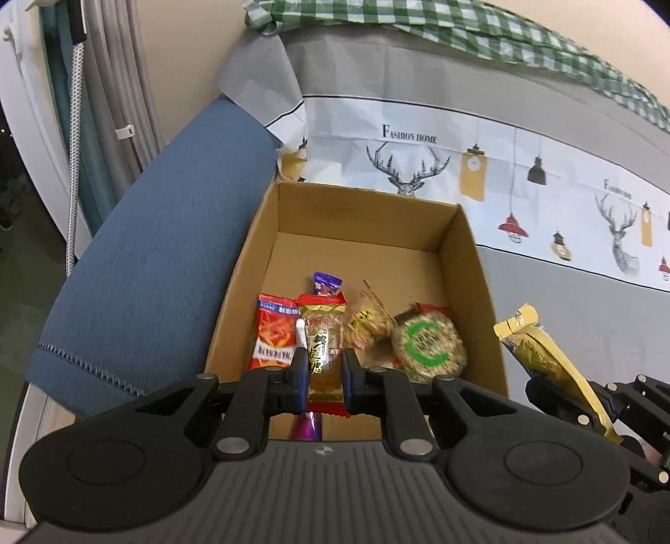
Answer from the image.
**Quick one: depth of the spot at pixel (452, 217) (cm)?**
42 cm.

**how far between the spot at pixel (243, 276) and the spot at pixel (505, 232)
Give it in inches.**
21 in.

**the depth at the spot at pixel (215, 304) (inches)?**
12 in.

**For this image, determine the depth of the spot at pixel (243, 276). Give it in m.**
0.34 m.

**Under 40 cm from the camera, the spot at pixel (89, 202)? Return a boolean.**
False

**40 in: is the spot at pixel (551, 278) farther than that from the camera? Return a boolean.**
False

